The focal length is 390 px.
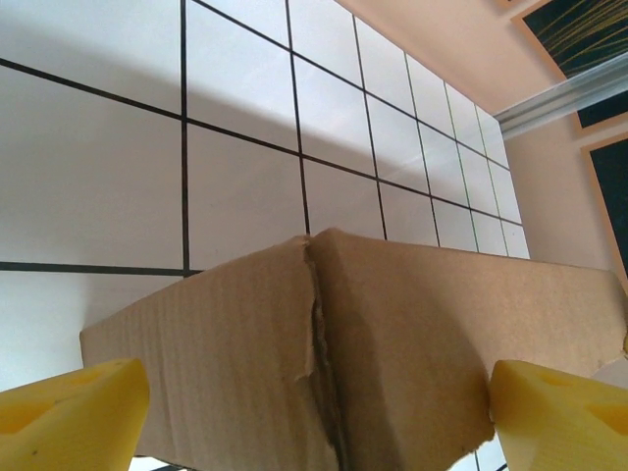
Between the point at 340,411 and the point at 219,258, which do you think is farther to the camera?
the point at 219,258

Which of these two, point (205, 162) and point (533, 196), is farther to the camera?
point (533, 196)

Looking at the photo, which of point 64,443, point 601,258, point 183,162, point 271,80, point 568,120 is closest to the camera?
point 64,443

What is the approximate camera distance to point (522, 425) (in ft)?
0.275

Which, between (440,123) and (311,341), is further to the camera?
(440,123)

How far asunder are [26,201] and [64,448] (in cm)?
15.2

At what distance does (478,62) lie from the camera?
57.8 centimetres

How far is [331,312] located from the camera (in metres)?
0.077

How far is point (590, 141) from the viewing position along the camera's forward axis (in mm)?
648

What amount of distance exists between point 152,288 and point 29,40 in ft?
0.465

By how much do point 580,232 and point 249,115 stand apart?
613mm

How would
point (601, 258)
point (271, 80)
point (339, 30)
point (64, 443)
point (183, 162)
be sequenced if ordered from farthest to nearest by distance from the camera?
point (601, 258) > point (339, 30) > point (271, 80) > point (183, 162) > point (64, 443)

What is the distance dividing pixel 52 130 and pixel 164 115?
64mm

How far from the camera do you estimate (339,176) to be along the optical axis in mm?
343

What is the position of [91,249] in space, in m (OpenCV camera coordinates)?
(-0.111, 0.006, 0.193)

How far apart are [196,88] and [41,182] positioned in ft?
0.388

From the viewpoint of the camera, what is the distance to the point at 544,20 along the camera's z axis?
20.15 inches

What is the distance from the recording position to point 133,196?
0.704 ft

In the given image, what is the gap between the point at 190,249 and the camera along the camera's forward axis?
0.230 m

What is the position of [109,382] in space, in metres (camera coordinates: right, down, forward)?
(-0.044, 0.031, 0.083)

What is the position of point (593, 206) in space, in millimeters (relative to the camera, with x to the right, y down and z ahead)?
(464, -51, 635)

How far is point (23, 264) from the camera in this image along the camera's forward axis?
173mm

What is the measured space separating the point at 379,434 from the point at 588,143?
761mm
